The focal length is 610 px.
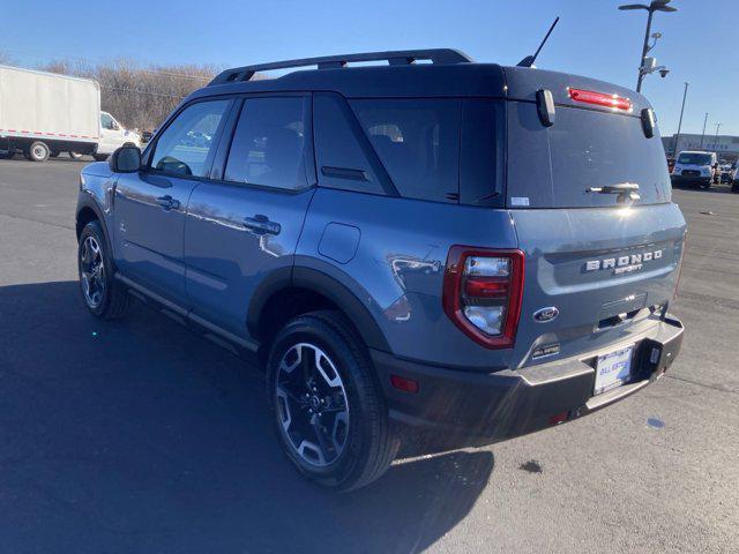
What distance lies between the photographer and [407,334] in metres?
2.45

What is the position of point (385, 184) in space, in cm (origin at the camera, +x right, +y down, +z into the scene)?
(7, -40, 263)

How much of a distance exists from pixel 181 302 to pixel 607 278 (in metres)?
2.61

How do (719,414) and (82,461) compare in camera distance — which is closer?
(82,461)

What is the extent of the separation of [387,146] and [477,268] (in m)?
0.75

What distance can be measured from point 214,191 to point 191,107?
0.89m

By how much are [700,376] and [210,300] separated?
11.9ft

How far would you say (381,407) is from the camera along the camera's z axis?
8.68 feet

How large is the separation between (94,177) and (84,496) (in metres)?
3.07

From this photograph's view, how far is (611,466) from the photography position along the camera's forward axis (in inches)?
130

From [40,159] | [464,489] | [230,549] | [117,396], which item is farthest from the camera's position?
[40,159]

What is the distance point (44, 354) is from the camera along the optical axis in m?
4.37

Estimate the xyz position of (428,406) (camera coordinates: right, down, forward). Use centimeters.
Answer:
(24, 52, 244)

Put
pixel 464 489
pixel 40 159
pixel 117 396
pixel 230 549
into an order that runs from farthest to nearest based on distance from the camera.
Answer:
pixel 40 159 > pixel 117 396 > pixel 464 489 > pixel 230 549

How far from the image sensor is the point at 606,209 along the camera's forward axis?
271 cm

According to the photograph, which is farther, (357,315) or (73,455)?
(73,455)

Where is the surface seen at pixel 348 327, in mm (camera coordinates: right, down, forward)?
(-96, 227, 2770)

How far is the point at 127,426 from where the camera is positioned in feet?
11.3

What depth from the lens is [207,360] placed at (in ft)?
14.7

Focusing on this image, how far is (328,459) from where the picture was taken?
9.61ft

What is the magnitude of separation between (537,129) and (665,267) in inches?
45.9

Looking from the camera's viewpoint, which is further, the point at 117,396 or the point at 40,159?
the point at 40,159

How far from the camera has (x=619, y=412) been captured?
13.0ft
